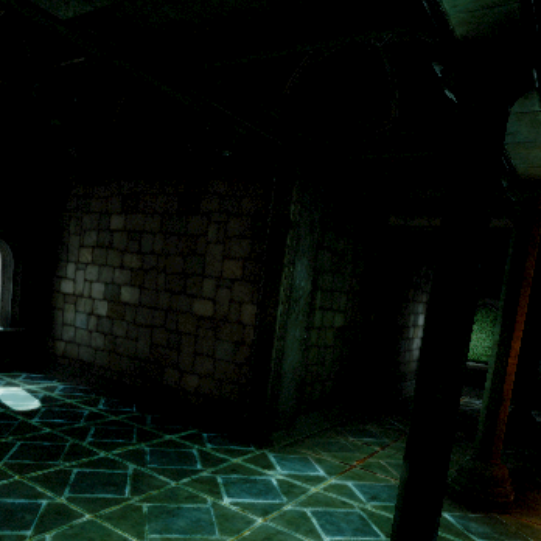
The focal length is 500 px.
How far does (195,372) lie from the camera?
8737 millimetres

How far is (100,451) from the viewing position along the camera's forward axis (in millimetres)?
6284

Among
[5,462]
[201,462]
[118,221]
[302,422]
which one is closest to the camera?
[5,462]

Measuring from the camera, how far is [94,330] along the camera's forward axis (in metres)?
10.3

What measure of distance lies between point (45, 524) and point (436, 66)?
4.98 metres

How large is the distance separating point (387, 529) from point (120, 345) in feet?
21.3

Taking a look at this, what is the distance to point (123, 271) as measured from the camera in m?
9.93

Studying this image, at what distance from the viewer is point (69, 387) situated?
954 centimetres

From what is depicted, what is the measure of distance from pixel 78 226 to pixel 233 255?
425 cm

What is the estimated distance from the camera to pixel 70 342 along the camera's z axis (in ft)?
34.9

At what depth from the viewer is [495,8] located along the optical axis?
301 centimetres

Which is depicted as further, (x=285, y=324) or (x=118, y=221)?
(x=118, y=221)

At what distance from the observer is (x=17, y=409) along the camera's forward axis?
25.1 feet

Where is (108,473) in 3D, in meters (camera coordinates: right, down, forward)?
(-1.98, 2.48, 5.60)

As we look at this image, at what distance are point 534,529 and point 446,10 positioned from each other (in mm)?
5586

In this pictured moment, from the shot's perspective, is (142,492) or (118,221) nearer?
(142,492)

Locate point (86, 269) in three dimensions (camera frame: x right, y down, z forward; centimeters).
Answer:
(-400, 6, 1054)

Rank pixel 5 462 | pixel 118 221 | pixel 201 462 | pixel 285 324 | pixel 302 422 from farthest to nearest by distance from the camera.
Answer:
pixel 118 221 → pixel 302 422 → pixel 285 324 → pixel 201 462 → pixel 5 462

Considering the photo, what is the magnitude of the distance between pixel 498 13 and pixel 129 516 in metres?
4.93

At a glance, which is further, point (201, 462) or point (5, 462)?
point (201, 462)

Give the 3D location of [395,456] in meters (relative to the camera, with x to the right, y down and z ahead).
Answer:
(1.99, 3.05, 7.81)

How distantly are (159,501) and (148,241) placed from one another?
221 inches

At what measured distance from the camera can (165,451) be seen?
6.62 metres
